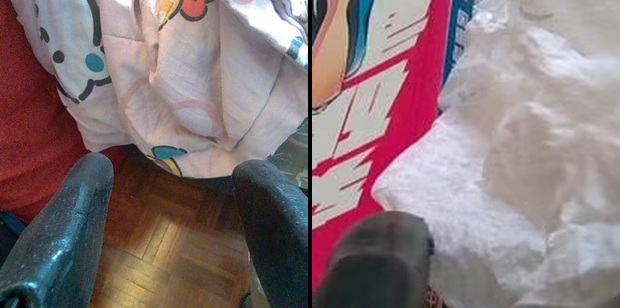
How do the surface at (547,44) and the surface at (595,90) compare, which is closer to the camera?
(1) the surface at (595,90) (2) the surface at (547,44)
1
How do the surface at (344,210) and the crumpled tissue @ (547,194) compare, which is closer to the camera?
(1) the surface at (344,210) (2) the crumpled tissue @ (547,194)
2
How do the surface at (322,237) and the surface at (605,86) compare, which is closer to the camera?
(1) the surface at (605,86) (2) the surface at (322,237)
1
